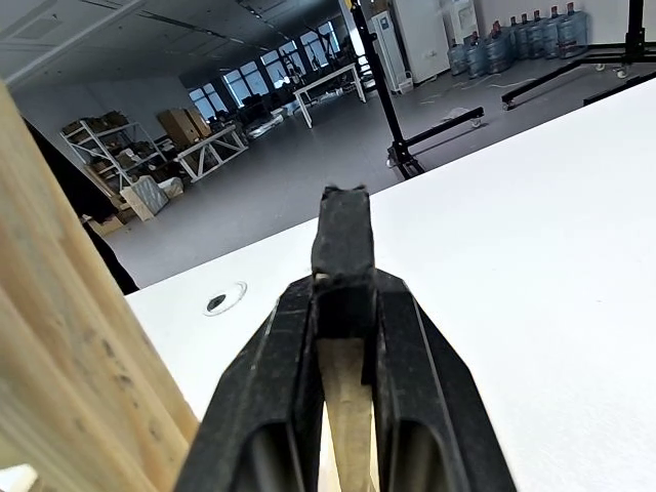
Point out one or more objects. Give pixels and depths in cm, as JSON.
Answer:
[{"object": "black end cap", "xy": [343, 240], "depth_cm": 7.2}]

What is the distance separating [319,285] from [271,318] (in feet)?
0.05

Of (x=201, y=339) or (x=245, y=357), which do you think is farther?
(x=201, y=339)

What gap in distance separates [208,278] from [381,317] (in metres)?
0.42

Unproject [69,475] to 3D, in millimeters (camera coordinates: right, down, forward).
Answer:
(-76, 60, 85)

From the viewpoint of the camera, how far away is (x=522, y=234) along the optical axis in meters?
0.26

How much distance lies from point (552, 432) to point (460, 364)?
0.454 feet

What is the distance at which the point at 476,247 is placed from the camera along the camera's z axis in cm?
27.3

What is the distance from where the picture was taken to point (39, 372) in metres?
0.08

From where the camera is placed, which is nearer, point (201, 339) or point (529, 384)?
point (529, 384)

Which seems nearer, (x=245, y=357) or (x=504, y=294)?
(x=245, y=357)

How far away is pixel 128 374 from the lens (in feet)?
0.33

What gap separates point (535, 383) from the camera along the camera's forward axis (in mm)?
172

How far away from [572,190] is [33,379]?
366mm

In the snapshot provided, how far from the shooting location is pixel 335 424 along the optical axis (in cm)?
8.5

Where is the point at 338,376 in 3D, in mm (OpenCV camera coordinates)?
(0, 28, 74)

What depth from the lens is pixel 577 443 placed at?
0.475ft

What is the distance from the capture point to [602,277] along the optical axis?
0.20m
